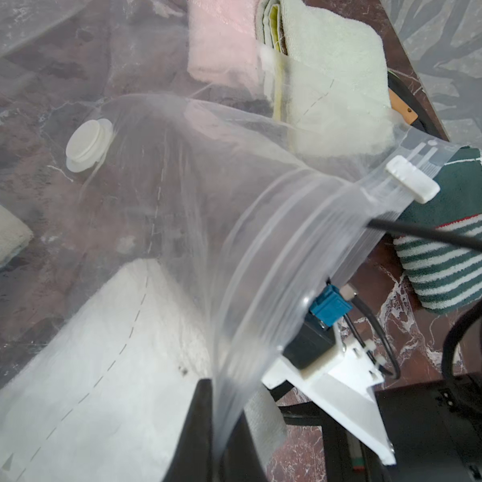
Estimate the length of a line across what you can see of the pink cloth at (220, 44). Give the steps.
Actual size ≈ 8.3 cm
Edges: (189, 44), (256, 44)
Size in pixels = 256 - 189 = 67 px
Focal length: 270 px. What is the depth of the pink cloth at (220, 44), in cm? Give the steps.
Depth = focal length · actual size / size in pixels = 270 · 8.3 / 67 = 33.4 cm
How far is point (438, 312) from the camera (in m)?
0.332
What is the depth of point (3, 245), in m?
0.213
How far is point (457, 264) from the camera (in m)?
0.344
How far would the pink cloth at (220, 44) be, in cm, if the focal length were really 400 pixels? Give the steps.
Depth = focal length · actual size / size in pixels = 400 · 8.3 / 67 = 49.6 cm
